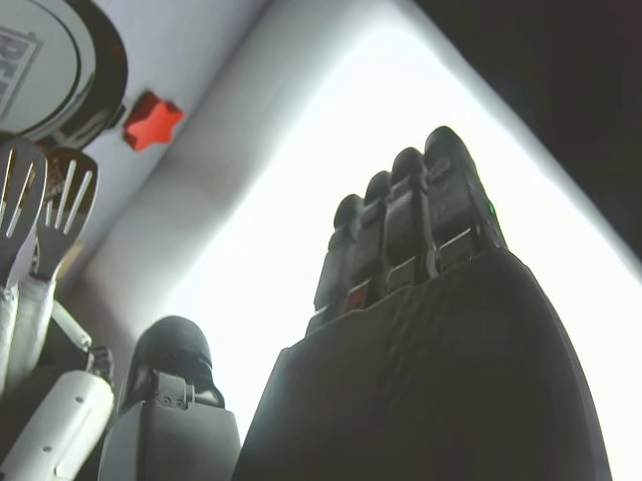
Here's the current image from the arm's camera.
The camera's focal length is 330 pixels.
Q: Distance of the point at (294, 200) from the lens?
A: About 41.2 centimetres
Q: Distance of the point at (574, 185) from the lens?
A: About 33.8 centimetres
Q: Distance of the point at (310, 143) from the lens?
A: About 39.1 centimetres
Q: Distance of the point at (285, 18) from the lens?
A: About 35.8 centimetres
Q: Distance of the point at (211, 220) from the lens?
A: About 44.0 centimetres
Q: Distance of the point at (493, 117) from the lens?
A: About 33.6 centimetres
